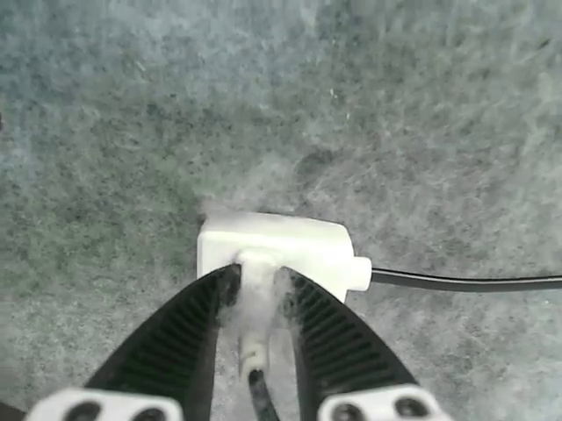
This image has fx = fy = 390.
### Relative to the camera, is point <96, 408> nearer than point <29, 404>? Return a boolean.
true

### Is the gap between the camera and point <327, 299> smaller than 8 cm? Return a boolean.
false

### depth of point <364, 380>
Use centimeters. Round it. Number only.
9

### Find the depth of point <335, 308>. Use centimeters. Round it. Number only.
11

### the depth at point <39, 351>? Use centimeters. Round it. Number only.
17

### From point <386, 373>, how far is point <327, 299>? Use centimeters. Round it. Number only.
3

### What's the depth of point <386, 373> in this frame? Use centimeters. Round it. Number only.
9

